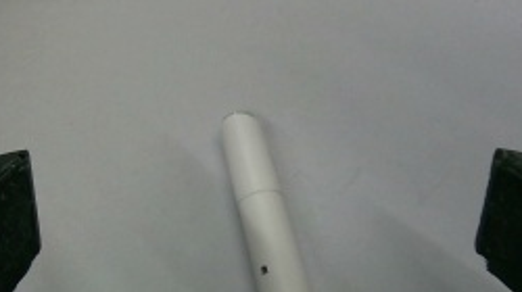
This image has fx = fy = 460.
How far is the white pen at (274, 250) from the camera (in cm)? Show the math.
Real span ≈ 1.2 cm
Edge pixels: (248, 258), (296, 244)
Span in pixels = √((296 - 248)² + (258 - 244)²) = 50 px
Depth = focal length · real span / span in pixels = 460 · 1.2 / 50 = 11.0 cm
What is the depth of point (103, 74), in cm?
16.5
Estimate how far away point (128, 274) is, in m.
0.12
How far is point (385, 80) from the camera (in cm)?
14.7
